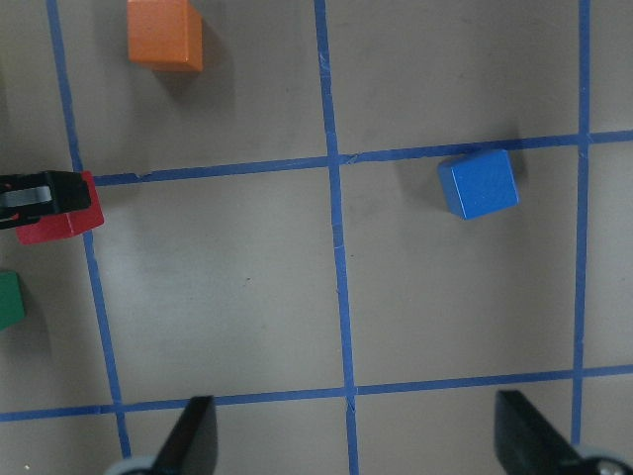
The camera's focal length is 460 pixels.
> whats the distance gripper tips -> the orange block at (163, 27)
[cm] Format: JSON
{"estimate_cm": 33.7}
